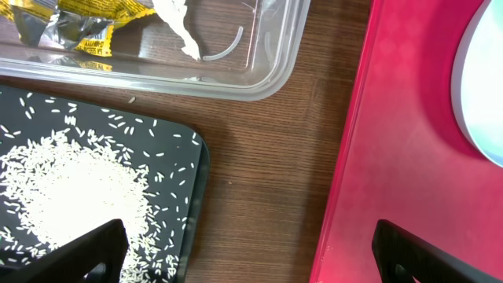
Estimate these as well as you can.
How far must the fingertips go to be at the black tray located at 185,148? About 13.3 centimetres from the black tray located at 185,148.
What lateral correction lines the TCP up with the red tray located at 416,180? Roughly 15.8 centimetres to the right for the red tray located at 416,180.
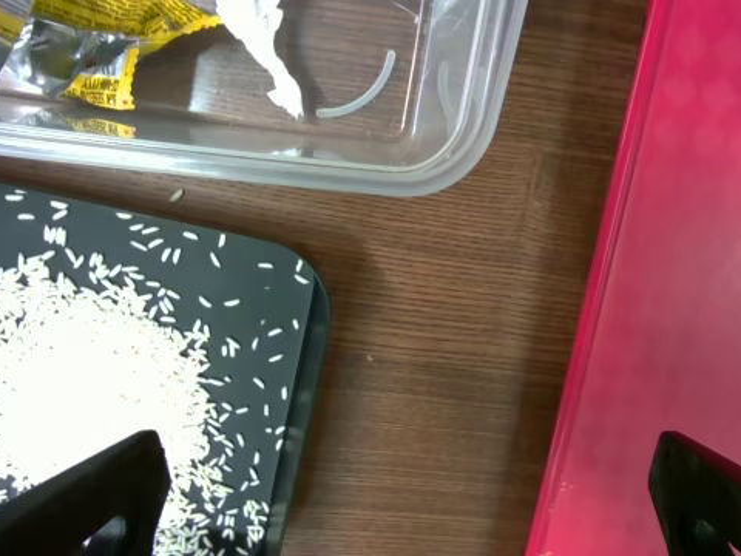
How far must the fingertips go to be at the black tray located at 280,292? About 13.3 centimetres from the black tray located at 280,292.
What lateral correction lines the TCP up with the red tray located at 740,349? Roughly 15.9 centimetres to the right for the red tray located at 740,349.
